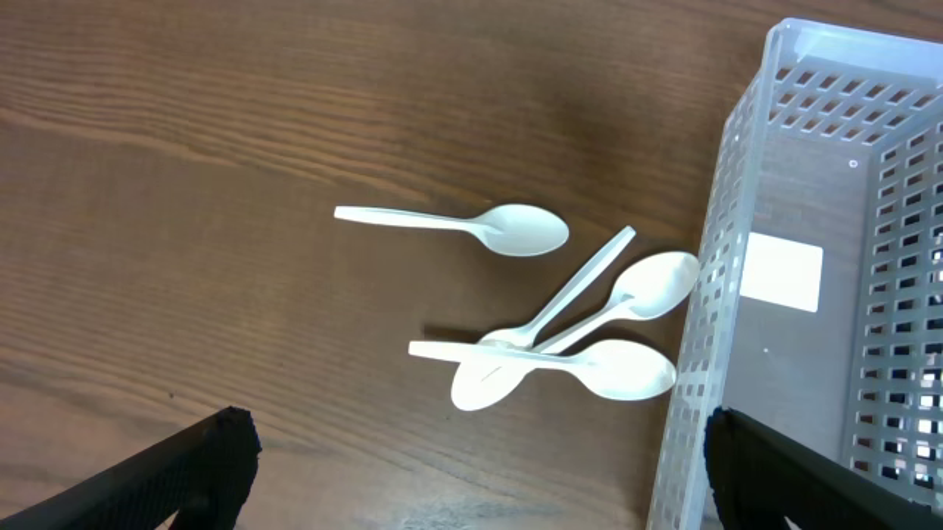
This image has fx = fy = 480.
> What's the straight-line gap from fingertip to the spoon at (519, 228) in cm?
24.6 cm
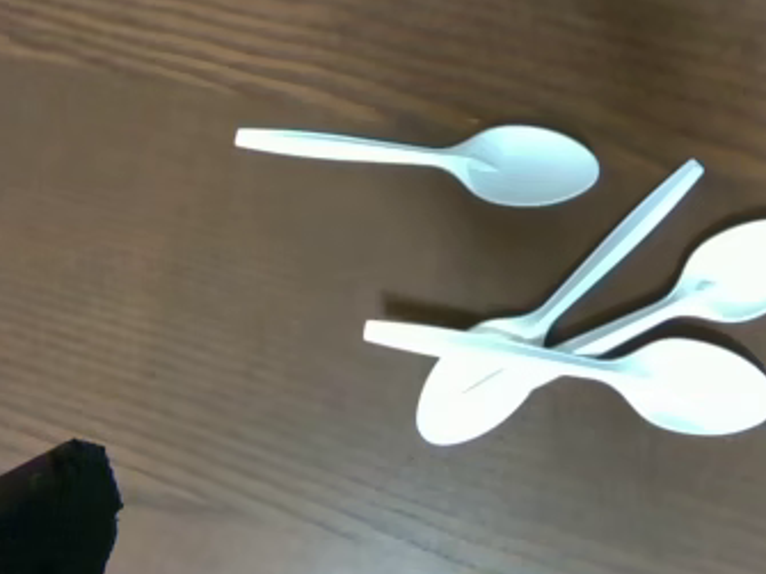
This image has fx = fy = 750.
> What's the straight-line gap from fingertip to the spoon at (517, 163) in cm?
24.6 cm
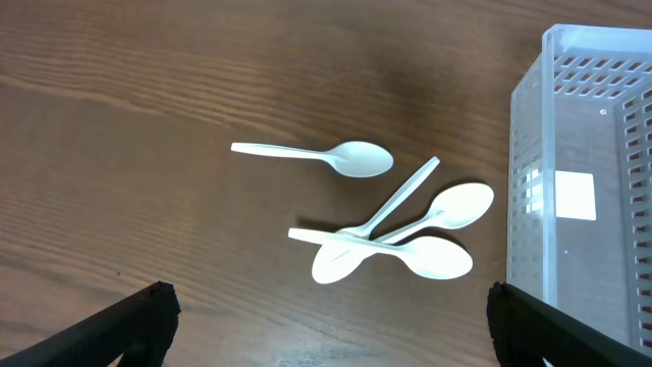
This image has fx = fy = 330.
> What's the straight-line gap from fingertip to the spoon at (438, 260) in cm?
23.6 cm
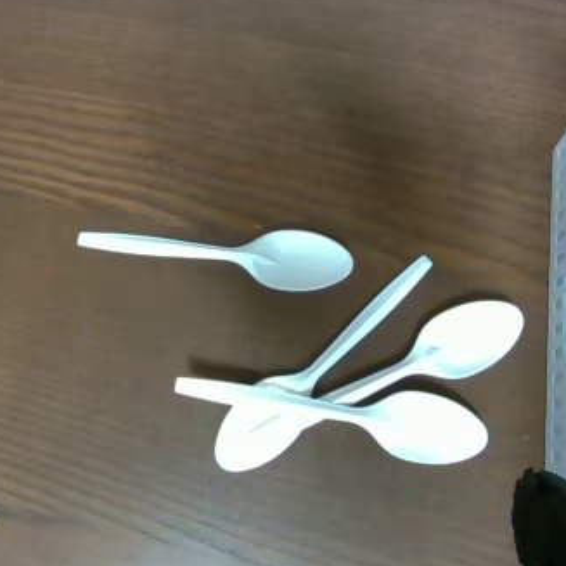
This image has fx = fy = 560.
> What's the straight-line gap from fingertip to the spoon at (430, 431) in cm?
23.7 cm
